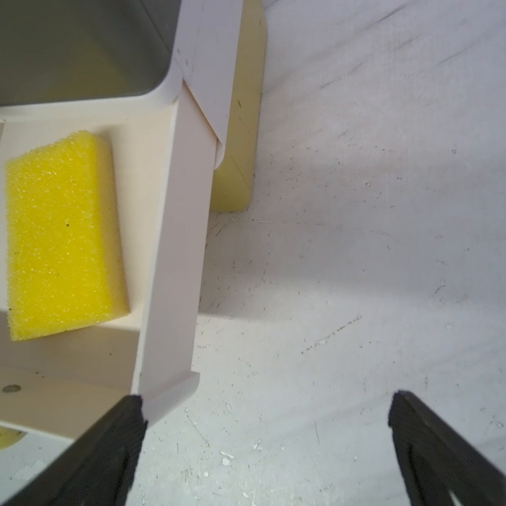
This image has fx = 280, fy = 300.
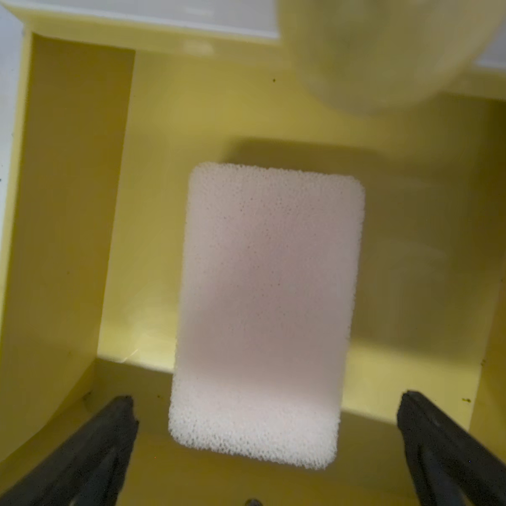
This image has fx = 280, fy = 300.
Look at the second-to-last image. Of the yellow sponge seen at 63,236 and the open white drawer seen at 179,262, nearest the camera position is the open white drawer.
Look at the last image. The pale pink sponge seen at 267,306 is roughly 7.1 centimetres across.
